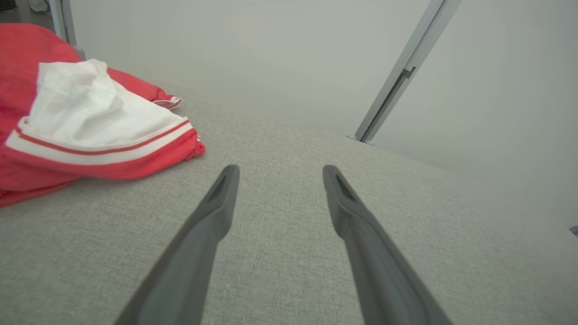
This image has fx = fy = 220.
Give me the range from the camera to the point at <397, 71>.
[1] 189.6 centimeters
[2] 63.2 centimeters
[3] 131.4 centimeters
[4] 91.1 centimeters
[2]
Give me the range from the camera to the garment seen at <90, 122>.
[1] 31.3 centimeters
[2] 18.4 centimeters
[2]
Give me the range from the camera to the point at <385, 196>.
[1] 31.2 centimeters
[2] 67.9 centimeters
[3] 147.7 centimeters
[1]
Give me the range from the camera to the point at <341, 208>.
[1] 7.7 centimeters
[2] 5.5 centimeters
[1]
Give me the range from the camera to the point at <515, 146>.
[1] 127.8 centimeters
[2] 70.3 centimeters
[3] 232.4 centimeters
[2]
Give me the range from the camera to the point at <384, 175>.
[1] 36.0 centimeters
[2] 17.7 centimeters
[1]
